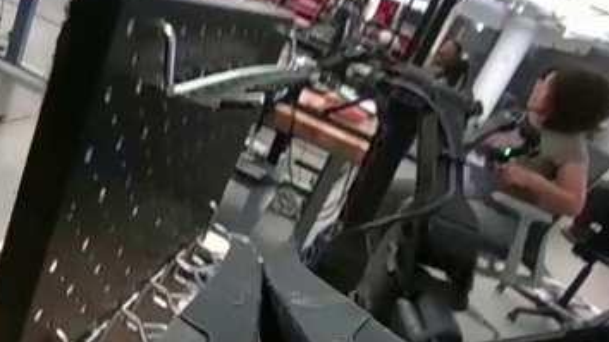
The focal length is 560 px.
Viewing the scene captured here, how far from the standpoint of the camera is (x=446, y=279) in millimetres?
597

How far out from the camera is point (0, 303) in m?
0.206

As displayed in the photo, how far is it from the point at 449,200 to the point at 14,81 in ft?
11.646

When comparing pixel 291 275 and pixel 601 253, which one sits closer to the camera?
pixel 291 275

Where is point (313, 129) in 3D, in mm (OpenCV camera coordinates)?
(26, -148, 2035)

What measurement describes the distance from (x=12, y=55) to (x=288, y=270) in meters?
4.069

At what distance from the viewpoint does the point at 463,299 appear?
602mm

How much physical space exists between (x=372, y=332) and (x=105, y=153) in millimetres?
171

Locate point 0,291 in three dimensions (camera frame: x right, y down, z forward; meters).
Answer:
(-0.120, 0.048, 0.204)

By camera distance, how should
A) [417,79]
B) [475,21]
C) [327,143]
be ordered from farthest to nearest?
[475,21]
[327,143]
[417,79]

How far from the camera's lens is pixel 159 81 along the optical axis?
0.778 ft

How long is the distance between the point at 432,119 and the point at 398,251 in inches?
7.07

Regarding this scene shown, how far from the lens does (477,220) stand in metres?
0.628

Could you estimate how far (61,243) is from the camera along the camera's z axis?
0.683 feet

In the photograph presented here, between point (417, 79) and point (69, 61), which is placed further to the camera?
point (417, 79)

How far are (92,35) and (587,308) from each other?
424.3 cm

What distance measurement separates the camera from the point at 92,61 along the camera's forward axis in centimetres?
18.4

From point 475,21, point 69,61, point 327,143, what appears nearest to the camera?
point 69,61

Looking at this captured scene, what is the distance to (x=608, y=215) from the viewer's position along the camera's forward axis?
3.413 metres

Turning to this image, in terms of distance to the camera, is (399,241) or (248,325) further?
(399,241)

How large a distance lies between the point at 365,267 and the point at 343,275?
3.2 cm

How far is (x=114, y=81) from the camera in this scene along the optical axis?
197 mm

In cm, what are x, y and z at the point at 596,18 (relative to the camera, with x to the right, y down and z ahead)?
(209.0, -111.6, 445.4)
